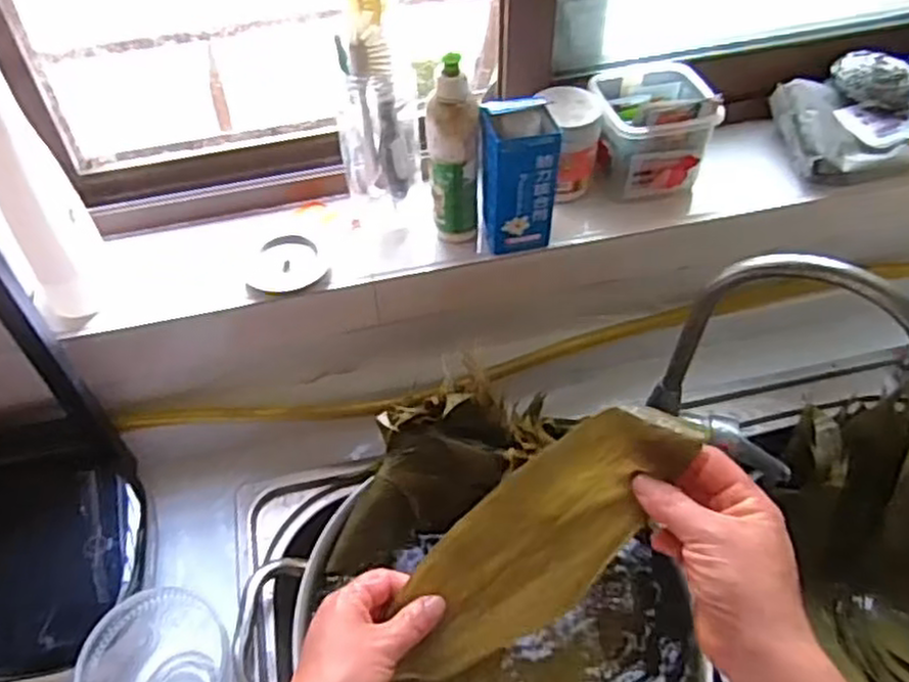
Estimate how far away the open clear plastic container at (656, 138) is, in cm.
71.9
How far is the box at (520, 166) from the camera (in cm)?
65.4
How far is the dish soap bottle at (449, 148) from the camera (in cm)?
65.2
